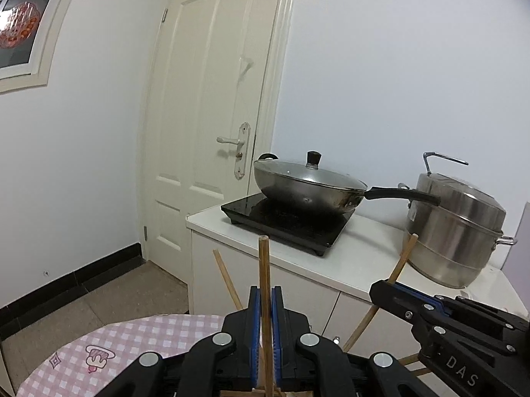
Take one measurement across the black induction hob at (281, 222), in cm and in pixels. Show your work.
Physical span ≈ 27.5 cm
Endpoints: (222, 210), (339, 234)
Span in pixels = √((339 - 222)² + (234 - 210)²) = 119 px
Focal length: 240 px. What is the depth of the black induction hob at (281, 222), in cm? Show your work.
Distance = focal length · physical span / span in pixels = 240 · 27.5 / 119 = 55.5 cm
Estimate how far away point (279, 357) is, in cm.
7.4
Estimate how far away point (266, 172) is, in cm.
55.6
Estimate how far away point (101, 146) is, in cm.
110.0
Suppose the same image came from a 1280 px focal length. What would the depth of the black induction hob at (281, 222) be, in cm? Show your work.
Distance = focal length · physical span / span in pixels = 1280 · 27.5 / 119 = 295.8 cm
